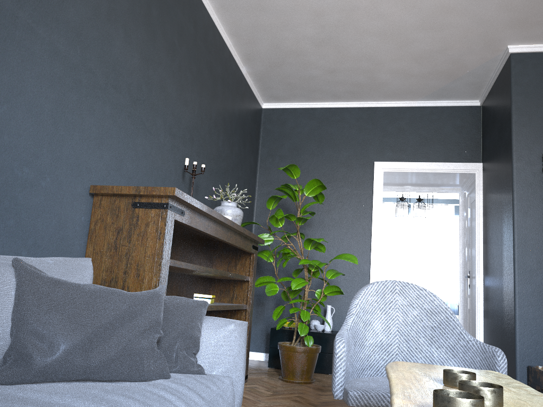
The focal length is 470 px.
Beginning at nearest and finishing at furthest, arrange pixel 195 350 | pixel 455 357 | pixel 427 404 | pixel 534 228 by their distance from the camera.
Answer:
pixel 427 404
pixel 195 350
pixel 455 357
pixel 534 228

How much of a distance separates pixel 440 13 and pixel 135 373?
356 centimetres

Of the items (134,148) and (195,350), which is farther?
(134,148)

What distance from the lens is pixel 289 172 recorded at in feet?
14.4

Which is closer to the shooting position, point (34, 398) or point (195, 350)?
point (34, 398)

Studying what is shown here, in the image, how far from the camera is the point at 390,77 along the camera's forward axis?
4.84 meters

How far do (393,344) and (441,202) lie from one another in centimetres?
833

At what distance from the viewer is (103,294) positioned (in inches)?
55.8

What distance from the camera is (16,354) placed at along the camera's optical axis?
1.24 meters

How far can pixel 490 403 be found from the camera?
0.77 m

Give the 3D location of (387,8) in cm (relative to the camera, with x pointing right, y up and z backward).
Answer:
(92, 160, -371)

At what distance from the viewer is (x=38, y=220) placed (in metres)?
1.99

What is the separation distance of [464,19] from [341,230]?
2.42m

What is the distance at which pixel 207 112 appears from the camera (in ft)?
12.8

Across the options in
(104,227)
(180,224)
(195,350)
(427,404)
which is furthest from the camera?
(180,224)

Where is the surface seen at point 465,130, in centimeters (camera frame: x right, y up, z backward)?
(215, 89, -519)

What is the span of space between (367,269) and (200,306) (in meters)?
3.59

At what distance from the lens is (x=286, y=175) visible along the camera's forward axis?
5.52m

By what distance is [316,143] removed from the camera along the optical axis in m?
5.52

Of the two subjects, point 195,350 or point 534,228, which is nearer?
point 195,350

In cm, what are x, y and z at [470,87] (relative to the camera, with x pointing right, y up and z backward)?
(208, 129, -492)

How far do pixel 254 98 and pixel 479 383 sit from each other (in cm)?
485

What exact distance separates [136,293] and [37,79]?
3.53 feet
